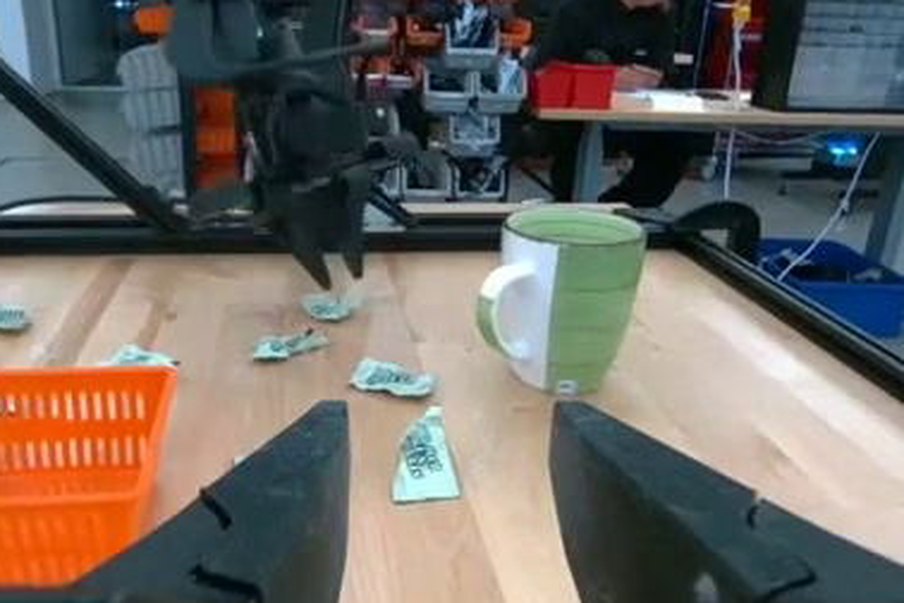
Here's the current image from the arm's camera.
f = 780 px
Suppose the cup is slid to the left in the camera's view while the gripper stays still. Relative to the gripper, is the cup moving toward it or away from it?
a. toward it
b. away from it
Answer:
a
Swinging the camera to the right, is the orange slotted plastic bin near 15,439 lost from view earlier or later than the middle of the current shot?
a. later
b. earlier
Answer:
b
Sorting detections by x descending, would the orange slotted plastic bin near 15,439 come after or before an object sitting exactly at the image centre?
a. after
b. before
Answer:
a
